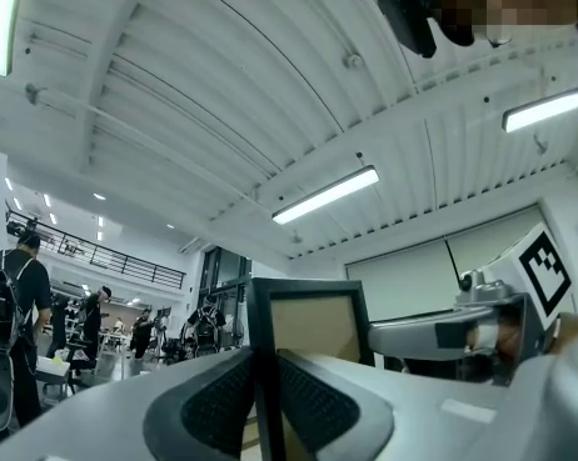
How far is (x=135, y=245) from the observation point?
13.483 ft

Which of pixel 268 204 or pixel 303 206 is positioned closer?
pixel 303 206

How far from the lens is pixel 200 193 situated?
2271 mm

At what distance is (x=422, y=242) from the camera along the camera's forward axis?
2.88m

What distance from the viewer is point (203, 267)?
16.838 feet

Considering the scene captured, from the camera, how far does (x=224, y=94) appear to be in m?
1.32

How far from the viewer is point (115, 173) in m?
1.76

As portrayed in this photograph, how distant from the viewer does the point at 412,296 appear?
2.63 metres

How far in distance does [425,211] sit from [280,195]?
2303mm

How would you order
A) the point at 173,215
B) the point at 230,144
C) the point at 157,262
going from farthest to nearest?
the point at 157,262 → the point at 173,215 → the point at 230,144

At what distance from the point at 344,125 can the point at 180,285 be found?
5413mm

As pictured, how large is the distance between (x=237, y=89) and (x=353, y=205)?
198.8 cm

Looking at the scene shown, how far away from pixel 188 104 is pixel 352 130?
4.680ft

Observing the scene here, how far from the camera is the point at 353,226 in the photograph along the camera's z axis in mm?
3081

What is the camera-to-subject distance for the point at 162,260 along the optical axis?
4.56 meters

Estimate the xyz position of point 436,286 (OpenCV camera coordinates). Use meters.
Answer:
(2.297, 0.783, 2.476)

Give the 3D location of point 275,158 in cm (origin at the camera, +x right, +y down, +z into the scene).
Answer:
(-12.6, -74.9, 191.2)

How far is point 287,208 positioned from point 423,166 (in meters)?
1.68

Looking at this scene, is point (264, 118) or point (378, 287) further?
point (378, 287)

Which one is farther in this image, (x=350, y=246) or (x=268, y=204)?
(x=350, y=246)

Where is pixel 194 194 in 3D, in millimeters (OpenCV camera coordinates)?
(-1207, -500, 2274)

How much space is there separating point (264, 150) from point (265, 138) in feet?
0.46

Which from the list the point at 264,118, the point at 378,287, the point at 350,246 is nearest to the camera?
the point at 264,118
